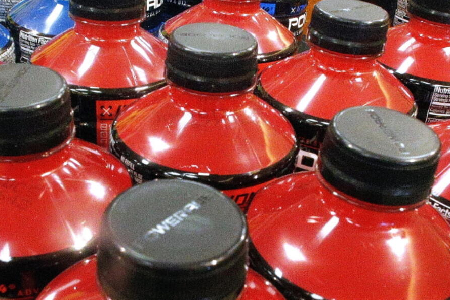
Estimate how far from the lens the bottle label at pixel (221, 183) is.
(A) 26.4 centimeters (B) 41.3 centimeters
B
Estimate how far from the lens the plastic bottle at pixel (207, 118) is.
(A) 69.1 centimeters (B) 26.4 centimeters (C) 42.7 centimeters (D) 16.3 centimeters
C
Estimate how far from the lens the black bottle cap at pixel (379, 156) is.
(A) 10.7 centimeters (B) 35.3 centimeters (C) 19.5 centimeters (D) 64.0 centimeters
B
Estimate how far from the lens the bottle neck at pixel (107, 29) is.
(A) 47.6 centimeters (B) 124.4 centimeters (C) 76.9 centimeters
A
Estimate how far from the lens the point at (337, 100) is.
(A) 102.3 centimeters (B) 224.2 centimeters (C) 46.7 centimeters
C
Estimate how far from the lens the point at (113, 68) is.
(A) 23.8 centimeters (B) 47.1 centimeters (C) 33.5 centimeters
B
